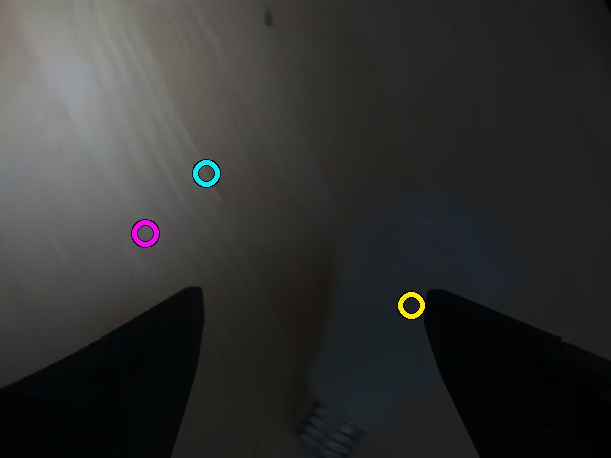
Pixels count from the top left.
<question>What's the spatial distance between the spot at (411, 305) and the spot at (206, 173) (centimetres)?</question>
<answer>9.1cm</answer>
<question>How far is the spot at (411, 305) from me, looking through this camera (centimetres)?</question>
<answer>14.9cm</answer>
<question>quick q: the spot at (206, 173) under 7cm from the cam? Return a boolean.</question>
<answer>False</answer>
